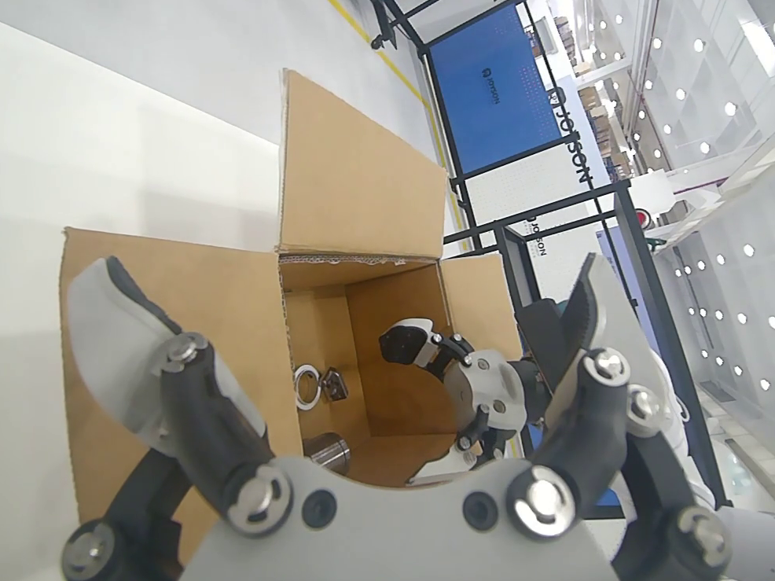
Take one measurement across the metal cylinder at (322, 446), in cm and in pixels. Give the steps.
Real size ≈ 5.0 cm
Opposite edges: (308, 439), (350, 460)
Size in the image = √((350 − 308)² + (460 − 439)²) = 47 px
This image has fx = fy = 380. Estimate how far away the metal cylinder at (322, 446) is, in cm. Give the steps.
Distance = focal length × real size / size in the image = 380 × 5.0 / 47 = 40.4 cm
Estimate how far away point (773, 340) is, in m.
4.185
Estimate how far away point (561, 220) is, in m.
2.951
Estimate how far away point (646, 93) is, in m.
4.783
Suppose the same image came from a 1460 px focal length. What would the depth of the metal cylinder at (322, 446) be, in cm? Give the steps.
Distance = focal length × real size / size in the image = 1460 × 5.0 / 47 = 155.3 cm
